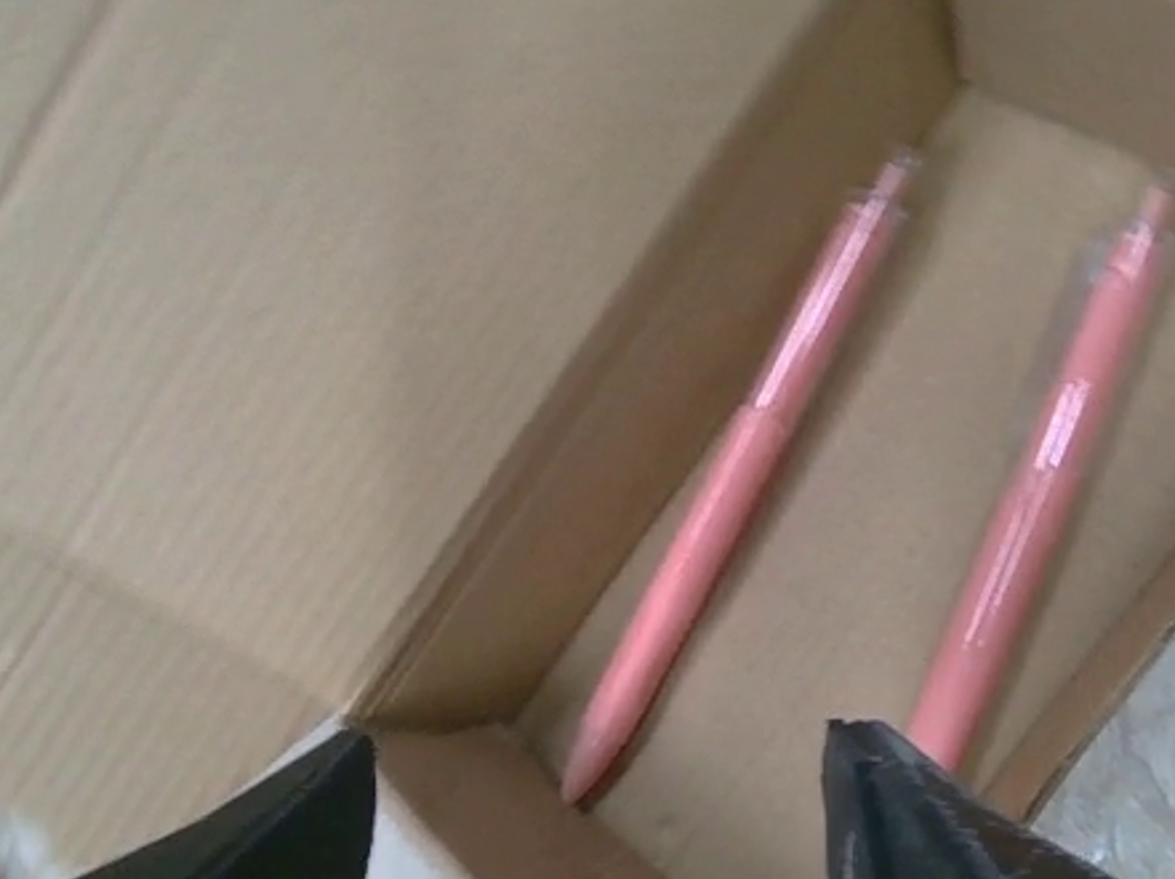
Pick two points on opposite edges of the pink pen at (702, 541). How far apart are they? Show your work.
Physical size: about 14.8 cm
Opposite edges: (566, 800), (907, 152)
Size in pixels = sqrt((907 - 566)^2 + (800 - 152)^2) = 732 px
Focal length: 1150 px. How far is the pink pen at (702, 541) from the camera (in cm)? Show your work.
Distance from the camera = focal length * physical size / size in pixels = 1150 * 14.8 / 732 = 23.3 cm
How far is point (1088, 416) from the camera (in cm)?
21.4
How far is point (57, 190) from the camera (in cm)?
17.8
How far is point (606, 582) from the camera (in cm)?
24.7
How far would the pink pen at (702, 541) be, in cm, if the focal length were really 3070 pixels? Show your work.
Distance from the camera = focal length * physical size / size in pixels = 3070 * 14.8 / 732 = 62.1 cm
